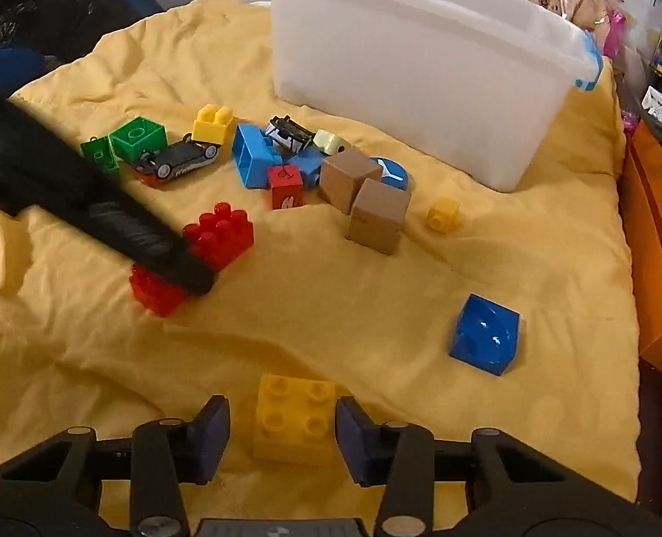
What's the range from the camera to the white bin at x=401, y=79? approx. 293 mm
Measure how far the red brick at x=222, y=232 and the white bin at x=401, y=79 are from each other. approx. 190 mm
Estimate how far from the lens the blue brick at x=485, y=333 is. approx. 197 mm
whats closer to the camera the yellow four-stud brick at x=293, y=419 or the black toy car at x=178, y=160 the yellow four-stud brick
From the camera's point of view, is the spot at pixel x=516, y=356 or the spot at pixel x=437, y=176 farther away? the spot at pixel x=437, y=176
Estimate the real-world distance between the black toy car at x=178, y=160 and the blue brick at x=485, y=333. approx. 213 mm
